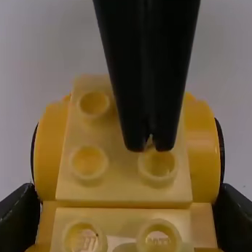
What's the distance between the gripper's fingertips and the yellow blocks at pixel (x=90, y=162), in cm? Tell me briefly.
From the fingertips, the distance to the yellow blocks at pixel (x=90, y=162) comes to 3.2 cm.
